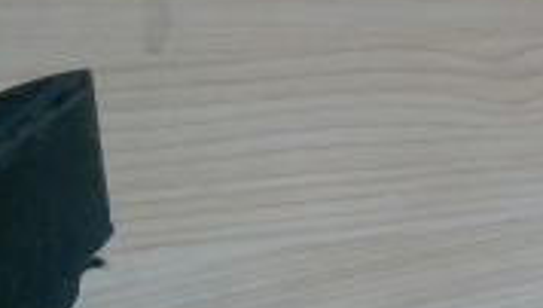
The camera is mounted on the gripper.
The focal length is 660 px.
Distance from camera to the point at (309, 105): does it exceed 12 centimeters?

Yes

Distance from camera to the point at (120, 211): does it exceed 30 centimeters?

No

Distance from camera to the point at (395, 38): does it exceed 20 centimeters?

Yes

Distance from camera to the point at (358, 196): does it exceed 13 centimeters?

Yes

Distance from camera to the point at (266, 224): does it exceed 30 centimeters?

No

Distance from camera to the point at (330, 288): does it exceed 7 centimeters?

Yes

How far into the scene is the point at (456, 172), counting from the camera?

18.9 centimeters

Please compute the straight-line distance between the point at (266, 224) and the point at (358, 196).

2.6 centimeters

